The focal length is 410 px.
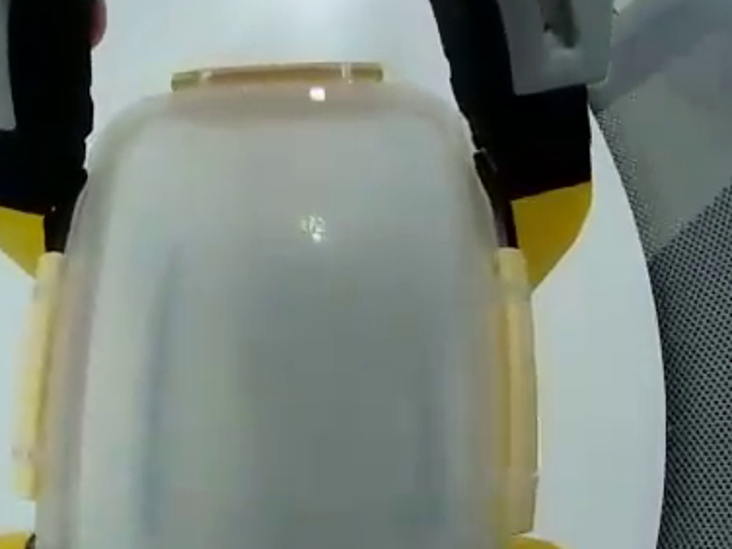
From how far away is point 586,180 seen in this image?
8.0cm

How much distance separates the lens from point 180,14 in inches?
9.12

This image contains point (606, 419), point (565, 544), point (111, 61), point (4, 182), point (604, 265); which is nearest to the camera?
point (4, 182)

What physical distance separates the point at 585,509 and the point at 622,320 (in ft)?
0.289

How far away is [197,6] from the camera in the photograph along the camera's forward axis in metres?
0.236

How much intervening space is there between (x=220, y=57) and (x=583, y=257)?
22.2cm

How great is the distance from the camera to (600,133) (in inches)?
8.74

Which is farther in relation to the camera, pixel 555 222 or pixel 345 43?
pixel 345 43

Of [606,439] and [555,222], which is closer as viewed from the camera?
[555,222]

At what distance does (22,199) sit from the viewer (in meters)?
0.069

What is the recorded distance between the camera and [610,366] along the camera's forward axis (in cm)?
16.4

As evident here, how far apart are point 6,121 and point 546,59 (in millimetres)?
100

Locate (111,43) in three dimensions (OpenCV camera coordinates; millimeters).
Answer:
(-163, -174, 218)

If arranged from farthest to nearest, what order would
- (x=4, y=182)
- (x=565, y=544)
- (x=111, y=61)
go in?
(x=111, y=61), (x=565, y=544), (x=4, y=182)

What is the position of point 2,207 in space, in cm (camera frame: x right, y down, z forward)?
(-8.3, -2.1, 6.9)

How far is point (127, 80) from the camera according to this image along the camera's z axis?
0.202m

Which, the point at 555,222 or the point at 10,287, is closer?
the point at 555,222

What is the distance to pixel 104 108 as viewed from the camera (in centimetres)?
19.2

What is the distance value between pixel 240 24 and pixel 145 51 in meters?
0.064

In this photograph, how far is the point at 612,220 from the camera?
0.195 meters

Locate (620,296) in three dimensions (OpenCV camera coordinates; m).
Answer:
(0.128, 0.005, 0.178)

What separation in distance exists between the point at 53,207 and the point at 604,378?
209 millimetres
